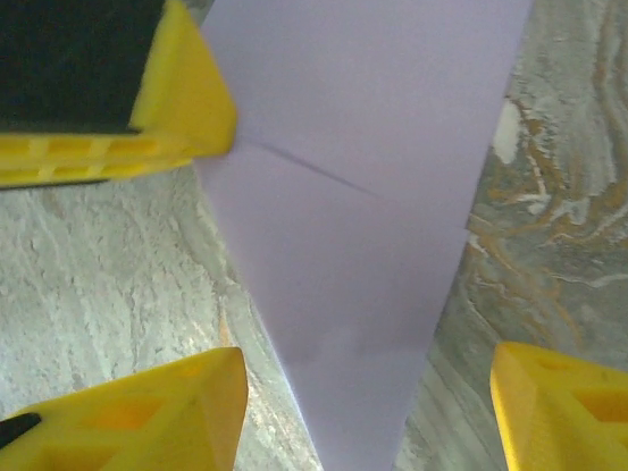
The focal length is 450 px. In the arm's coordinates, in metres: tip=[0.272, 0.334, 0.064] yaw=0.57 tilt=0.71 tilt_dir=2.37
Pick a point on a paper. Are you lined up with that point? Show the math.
Paper: at (363, 75)
Spot straight below the gripper: (397, 348)
Gap right in the image: about -0.008 m
Gap up in the image: about 0.091 m
Image right, in the arm's axes = (cos(yaw), sin(yaw)) = (cos(0.57), sin(0.57)) = (0.842, 0.540)
Image up, in the arm's axes = (-sin(yaw), cos(yaw)) = (-0.540, 0.842)
Move = gap right * image right + gap up * image up = -0.008 * (0.842, 0.540) + 0.091 * (-0.540, 0.842) = (-0.056, 0.072) m
Target = tip + move = (0.272, 0.334) + (-0.056, 0.072) = (0.216, 0.406) m
Distance to move = sqrt((-0.056)^2 + 0.072^2) = 0.091 m
Lined up (within 0.02 m)? 0.091 >= 0.02, so no
